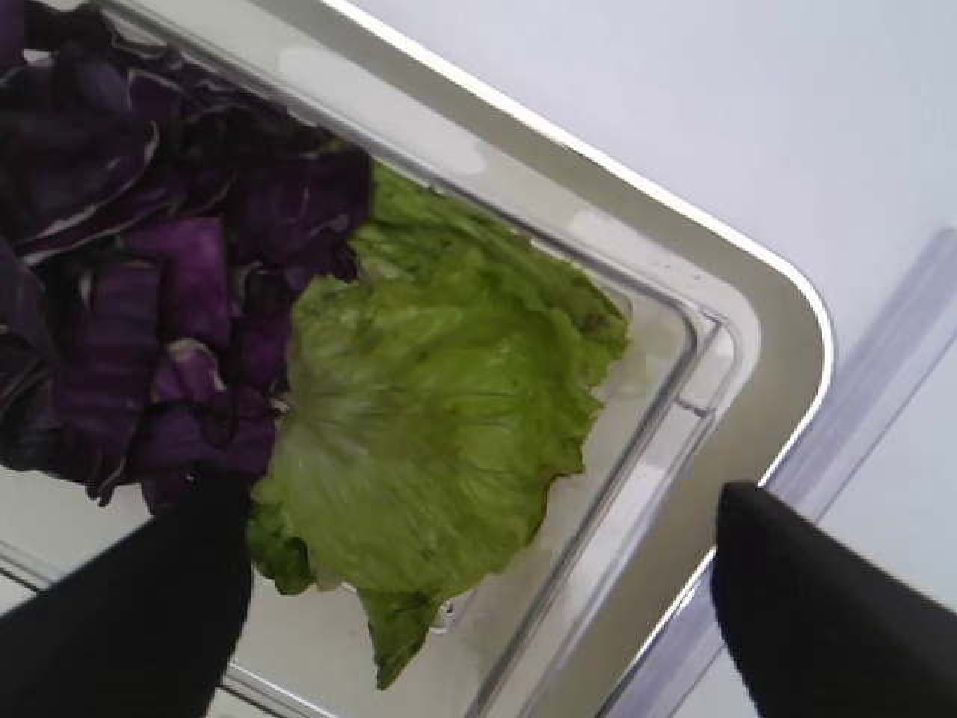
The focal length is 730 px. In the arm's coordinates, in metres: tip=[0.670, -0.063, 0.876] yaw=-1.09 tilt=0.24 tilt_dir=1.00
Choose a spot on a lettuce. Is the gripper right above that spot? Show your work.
Lettuce: at (435, 434)
Spot straight below the gripper: (511, 418)
Error right in the image ~ -0.018 m
Error up in the image ~ -0.003 m
Image right, in the arm's axes = (cos(yaw), sin(yaw)) = (cos(-1.09), sin(-1.09)) = (0.462, -0.887)
Image up, in the arm's axes = (-sin(yaw), cos(yaw)) = (0.887, 0.462)
Move = error right * image right + error up * image up = -0.018 * (0.462, -0.887) + (-0.003) * (0.887, 0.462) = (-0.011, 0.015) m
Target = tip + move = (0.670, -0.063) + (-0.011, 0.015) = (0.659, -0.048) m
Distance to move = sqrt((-0.011)**2 + 0.015**2) = 0.019 m
Lined up (within 0.02 m)? 0.019 < 0.02, so yes
